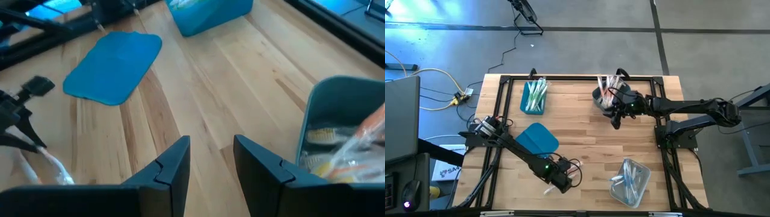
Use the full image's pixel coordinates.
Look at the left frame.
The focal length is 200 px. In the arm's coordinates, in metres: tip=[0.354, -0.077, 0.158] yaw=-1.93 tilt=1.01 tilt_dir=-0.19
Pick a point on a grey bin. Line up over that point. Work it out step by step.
Grey bin: pixel (343, 120)
Spot straight below the gripper: (239, 201)
Gap right in the picture ≈ 0.143 m
Gap up in the picture ≈ 0.084 m
Picture right, in the arm's axes = (cos(yaw), sin(yaw)) = (cos(-1.93), sin(-1.93)) = (-0.352, -0.936)
Picture up, in the arm's axes = (-sin(yaw), cos(yaw)) = (0.936, -0.352)
Move = gap right · picture right + gap up · picture up = 0.143 · (-0.352, -0.936) + 0.084 · (0.936, -0.352) = (0.028, -0.163) m
Goal = tip + move = (0.354, -0.077) + (0.028, -0.163) = (0.382, -0.240) m
Distance to move = √(0.028² + (-0.163)²) = 0.165 m
Lined up before the move (within 0.02 m)? 0.165 ≥ 0.02, so no
